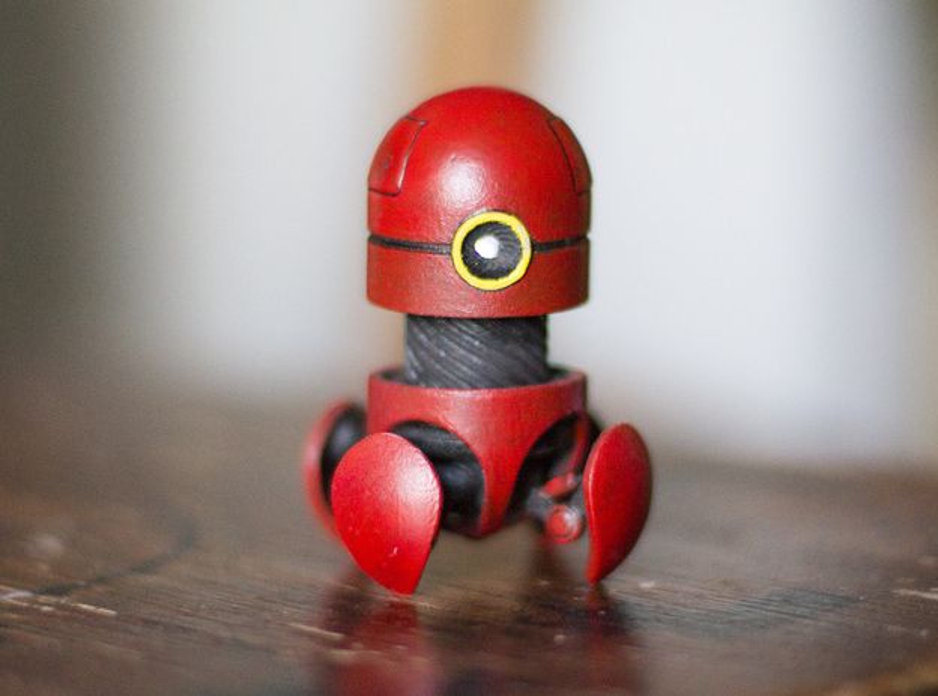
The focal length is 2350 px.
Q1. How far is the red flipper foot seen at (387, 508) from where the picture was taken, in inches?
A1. About 10in.

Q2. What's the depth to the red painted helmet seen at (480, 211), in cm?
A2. Looks like 25cm.

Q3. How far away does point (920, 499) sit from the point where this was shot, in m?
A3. Its depth is about 0.30m.

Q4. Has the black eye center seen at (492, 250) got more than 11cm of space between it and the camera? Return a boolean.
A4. true

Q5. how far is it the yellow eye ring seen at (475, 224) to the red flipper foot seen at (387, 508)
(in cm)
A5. Straight line: 3cm.

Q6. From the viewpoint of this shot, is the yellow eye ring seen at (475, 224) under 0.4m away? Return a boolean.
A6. true

